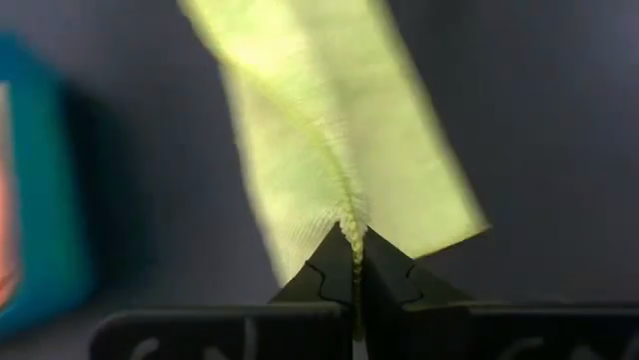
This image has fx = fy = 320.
Would you say the surface at (451, 204) sits under 10 cm away from the camera? Answer: no
Would you say the surface at (616, 257) sits under 50 cm away from the camera? Answer: yes
Would you say the surface at (526, 159) sits under 10 cm away from the camera? Answer: no
